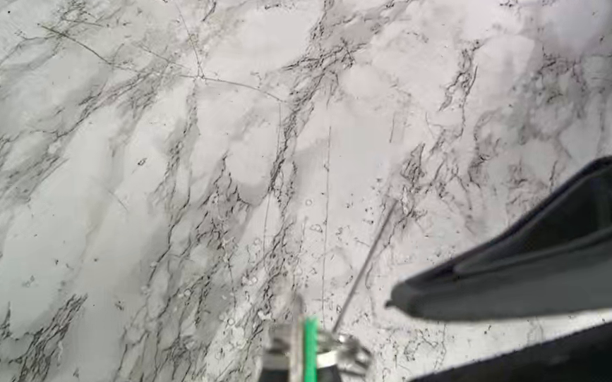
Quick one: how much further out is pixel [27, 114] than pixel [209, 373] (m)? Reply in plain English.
Taking pixel [209, 373] as the reference, pixel [27, 114] is farther away by 0.082 m.

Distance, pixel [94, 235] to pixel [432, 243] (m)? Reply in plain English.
The real-world distance between pixel [94, 235] and pixel [432, 243] is approximately 0.279 m.

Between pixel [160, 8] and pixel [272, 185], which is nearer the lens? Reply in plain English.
Of pixel [272, 185] and pixel [160, 8], the one in front from the camera's view is pixel [272, 185].

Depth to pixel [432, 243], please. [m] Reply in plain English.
Looking through the camera, pixel [432, 243] is about 0.403 m away.

